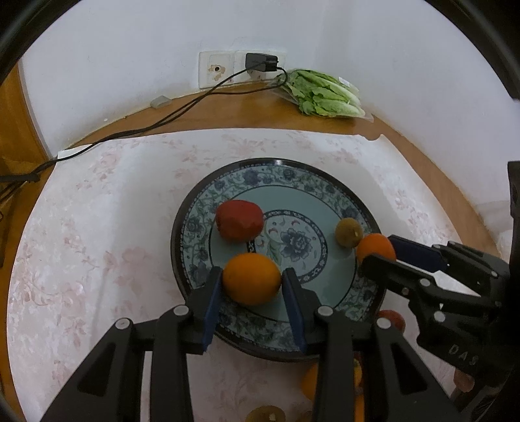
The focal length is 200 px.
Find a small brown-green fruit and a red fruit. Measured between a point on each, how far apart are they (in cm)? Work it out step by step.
Small brown-green fruit: pixel (348, 231), depth ≈ 14.7 cm
Red fruit: pixel (240, 219), depth ≈ 13.2 cm
Gap across the image ≈ 8.7 cm
Depth gap = 14.7 − 13.2 = 1.5 cm
Total distance = √(gap across the image² + depth gap²) = √(8.7² + 1.5²) = 8.8 cm
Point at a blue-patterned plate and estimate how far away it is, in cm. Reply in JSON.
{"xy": [292, 171], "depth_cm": 19.4}
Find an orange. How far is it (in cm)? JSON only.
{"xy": [251, 279], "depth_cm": 11.1}
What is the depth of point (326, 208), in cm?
18.2
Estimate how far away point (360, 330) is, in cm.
6.6
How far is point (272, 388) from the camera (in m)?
0.10
